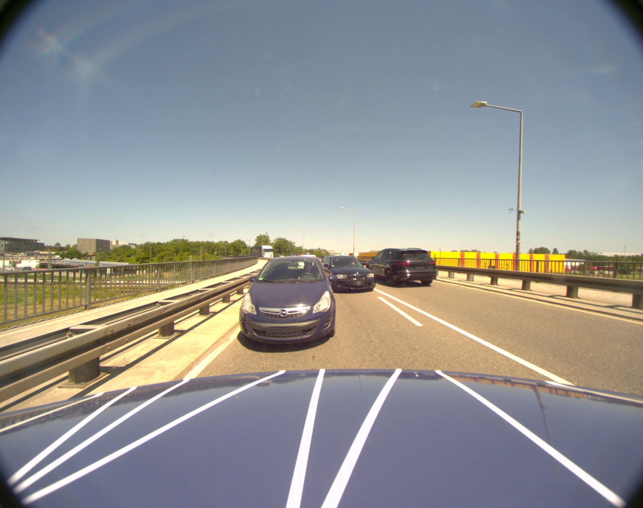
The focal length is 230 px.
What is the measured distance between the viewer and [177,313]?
11.9 feet

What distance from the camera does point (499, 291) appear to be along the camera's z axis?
335 inches

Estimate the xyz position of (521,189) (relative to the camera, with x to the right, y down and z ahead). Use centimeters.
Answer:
(985, -329, 1119)

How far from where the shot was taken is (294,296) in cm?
400

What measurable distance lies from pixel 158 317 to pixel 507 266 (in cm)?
1444

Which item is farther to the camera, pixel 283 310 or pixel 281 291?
pixel 281 291

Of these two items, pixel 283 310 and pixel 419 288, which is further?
pixel 419 288

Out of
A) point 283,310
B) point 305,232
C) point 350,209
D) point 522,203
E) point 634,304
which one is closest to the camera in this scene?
point 283,310

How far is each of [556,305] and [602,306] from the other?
97 cm

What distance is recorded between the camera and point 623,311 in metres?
5.55

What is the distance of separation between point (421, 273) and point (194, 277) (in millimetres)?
9473

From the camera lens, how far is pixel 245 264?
19820 millimetres

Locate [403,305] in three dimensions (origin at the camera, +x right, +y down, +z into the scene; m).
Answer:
(2.47, 1.50, 6.86)

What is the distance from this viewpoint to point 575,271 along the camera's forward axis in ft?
28.2

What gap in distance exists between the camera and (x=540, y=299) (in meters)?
7.03

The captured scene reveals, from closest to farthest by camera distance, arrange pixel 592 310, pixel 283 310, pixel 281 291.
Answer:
pixel 283 310
pixel 281 291
pixel 592 310

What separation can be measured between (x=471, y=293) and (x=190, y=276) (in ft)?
37.2

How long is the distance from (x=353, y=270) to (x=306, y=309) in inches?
221

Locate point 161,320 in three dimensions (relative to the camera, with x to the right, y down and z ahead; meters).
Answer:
(-2.31, 0.91, 3.24)

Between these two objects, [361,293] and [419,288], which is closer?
[361,293]

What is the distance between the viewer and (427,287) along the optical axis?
33.9 feet

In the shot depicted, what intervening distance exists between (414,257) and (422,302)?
7.30 feet

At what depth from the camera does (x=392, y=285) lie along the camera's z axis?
9596mm
